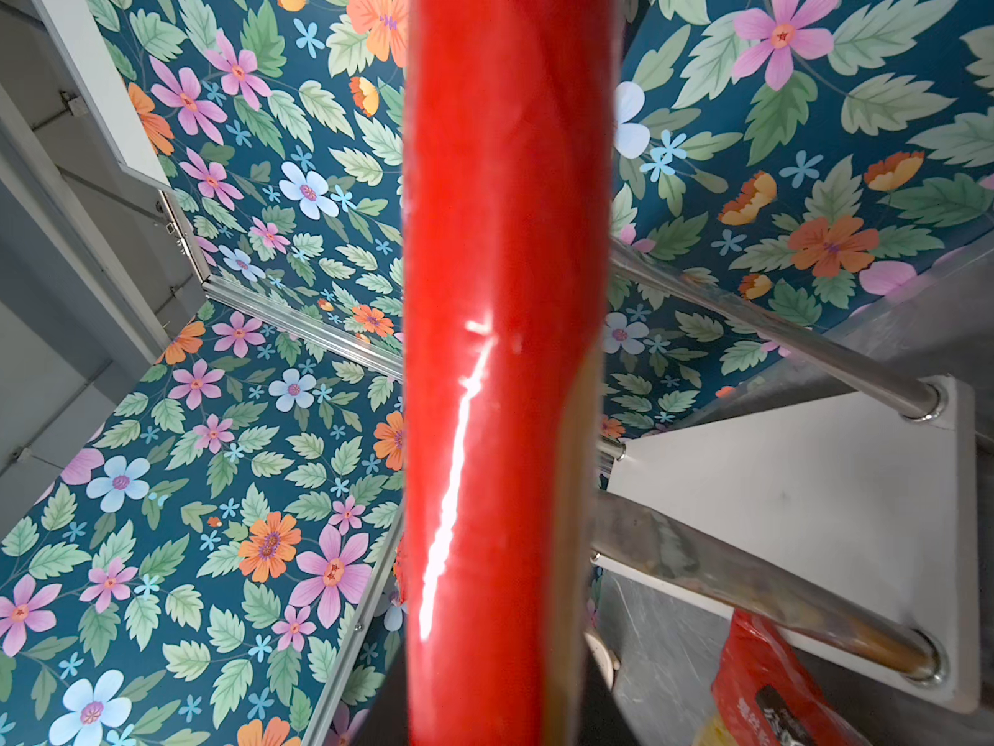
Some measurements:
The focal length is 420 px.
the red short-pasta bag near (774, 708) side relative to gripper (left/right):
Right.
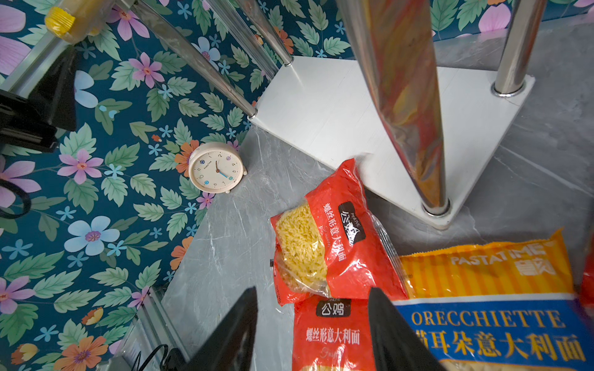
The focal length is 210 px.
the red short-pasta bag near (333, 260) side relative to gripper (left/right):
Right.
